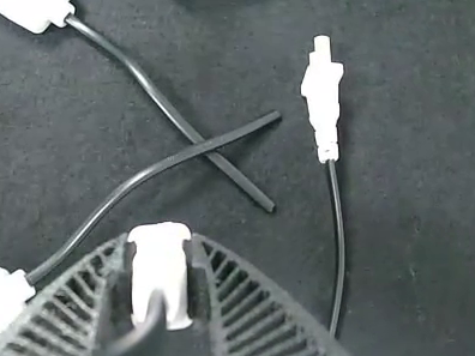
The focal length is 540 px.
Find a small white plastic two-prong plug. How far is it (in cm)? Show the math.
Location: (158, 279)
Opposite edges: (133, 276), (187, 276)
Span in the image = 187 - 133 = 54 px
True span ≈ 1.2 cm
Distance = focal length * true span / span in the image = 540 * 1.2 / 54 = 12.0 cm
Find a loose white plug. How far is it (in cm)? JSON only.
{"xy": [322, 95], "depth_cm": 22.6}
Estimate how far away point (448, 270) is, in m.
0.217
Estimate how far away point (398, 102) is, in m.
0.237
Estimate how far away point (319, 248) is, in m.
0.223
